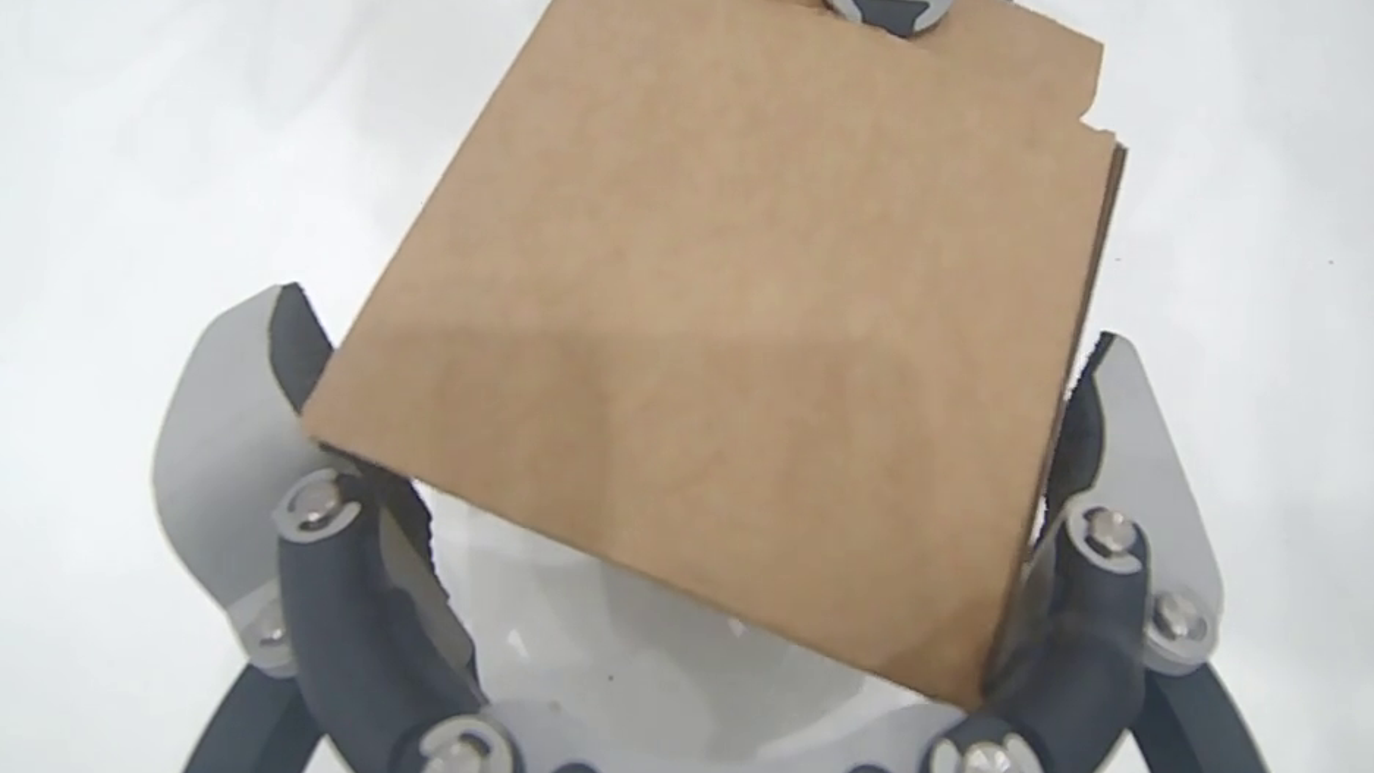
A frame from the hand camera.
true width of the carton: 0.09 meters
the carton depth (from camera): 0.09 meters
